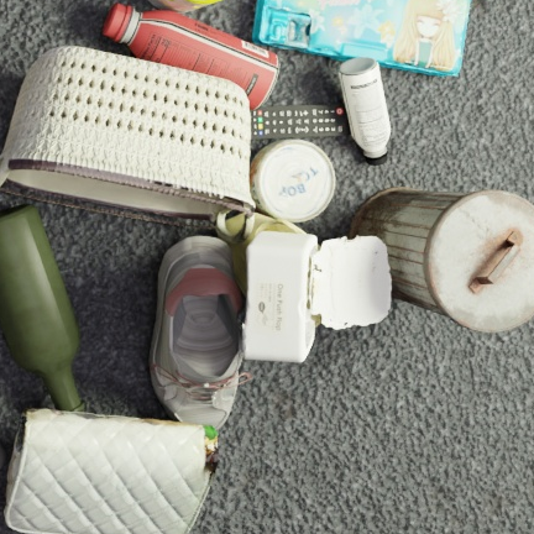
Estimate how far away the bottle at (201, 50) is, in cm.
113.6
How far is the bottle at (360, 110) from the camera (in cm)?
117.6
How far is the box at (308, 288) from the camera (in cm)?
104.0
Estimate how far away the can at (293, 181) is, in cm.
117.0
